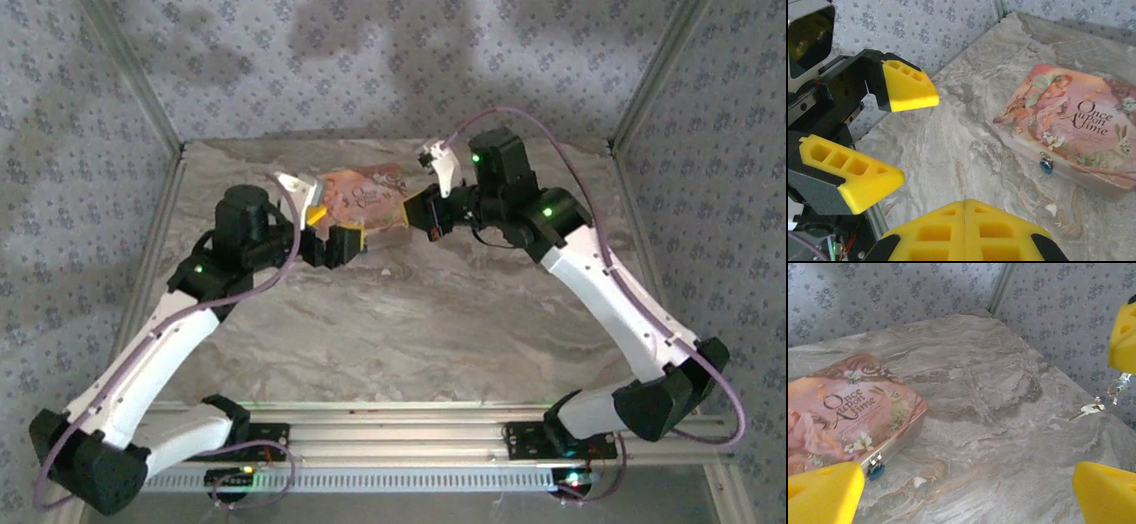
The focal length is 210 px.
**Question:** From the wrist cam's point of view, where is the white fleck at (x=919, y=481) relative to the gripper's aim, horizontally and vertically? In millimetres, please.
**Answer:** 82 mm to the left; 225 mm down

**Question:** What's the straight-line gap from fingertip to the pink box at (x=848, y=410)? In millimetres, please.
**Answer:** 295 mm

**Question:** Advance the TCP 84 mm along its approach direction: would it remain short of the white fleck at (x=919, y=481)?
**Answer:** Yes

